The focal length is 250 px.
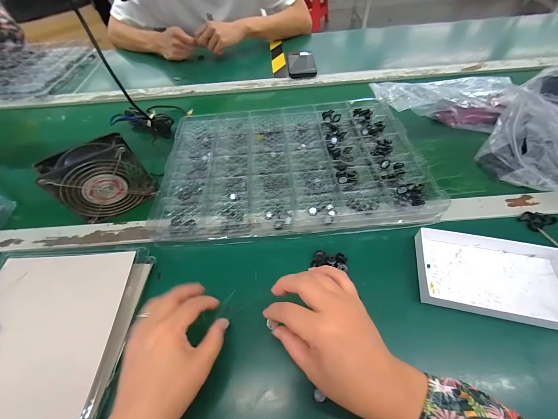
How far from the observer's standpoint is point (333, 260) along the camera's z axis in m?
0.35

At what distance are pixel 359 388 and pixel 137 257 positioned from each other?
30.9 centimetres

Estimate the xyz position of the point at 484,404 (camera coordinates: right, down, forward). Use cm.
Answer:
(16.4, 15.6, 20.1)

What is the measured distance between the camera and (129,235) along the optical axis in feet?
1.34

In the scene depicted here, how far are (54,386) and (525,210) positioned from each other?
2.457 ft

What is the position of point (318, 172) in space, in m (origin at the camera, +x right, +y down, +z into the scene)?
(0.070, -0.066, 0.449)

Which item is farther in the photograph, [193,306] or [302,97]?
[302,97]

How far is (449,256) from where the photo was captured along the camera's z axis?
35.0cm

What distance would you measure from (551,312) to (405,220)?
0.19 m

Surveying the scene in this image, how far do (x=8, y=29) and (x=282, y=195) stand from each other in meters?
1.36

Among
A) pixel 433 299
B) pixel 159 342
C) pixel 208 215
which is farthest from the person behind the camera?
pixel 208 215

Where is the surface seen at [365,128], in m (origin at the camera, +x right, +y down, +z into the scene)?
(0.171, -0.161, 0.500)

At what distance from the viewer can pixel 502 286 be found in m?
0.32

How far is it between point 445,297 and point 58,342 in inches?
21.05

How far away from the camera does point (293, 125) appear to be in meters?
0.54

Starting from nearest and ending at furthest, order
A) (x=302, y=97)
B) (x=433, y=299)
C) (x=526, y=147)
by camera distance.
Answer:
(x=433, y=299) → (x=526, y=147) → (x=302, y=97)

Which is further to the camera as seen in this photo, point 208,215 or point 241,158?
point 241,158

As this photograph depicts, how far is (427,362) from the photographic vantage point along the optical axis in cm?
28.6

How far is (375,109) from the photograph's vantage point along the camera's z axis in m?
0.54

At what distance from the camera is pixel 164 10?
36.23 inches

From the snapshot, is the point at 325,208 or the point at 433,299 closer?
the point at 433,299

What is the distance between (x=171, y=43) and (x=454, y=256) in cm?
89.6

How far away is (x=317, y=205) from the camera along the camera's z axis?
400mm
